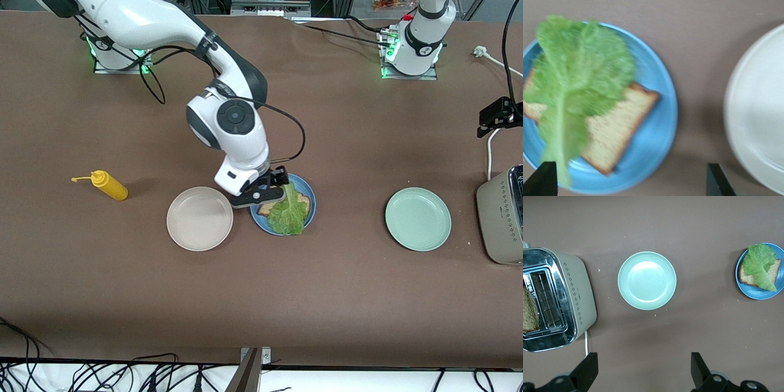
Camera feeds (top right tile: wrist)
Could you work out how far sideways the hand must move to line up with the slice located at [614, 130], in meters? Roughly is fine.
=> left by 0.03
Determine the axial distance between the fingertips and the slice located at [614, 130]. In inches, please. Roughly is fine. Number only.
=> 5
